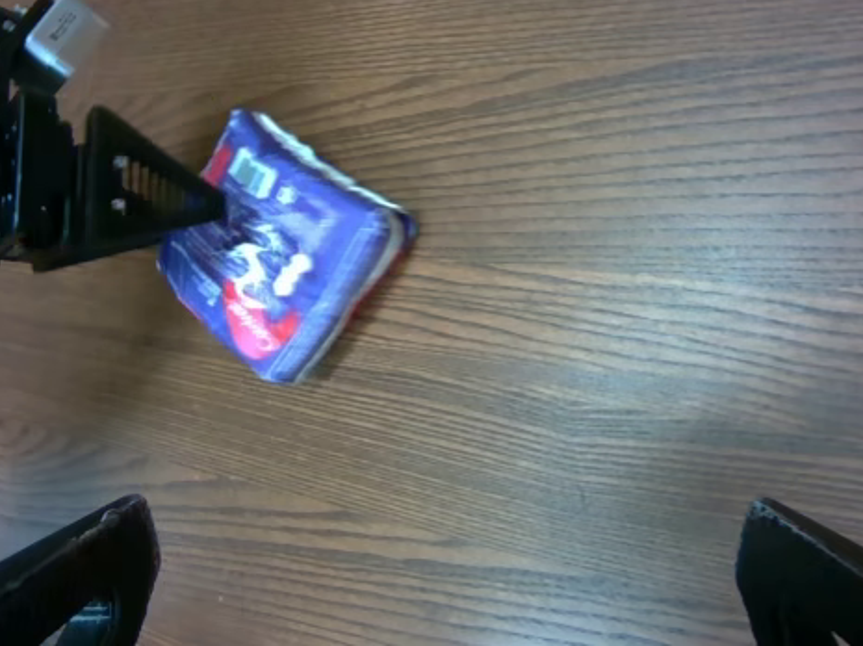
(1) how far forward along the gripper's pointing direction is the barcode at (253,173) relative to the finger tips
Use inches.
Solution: 11.3 inches.
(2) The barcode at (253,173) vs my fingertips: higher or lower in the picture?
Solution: Higher.
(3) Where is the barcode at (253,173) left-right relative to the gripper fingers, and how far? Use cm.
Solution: Left: 11.5 centimeters.
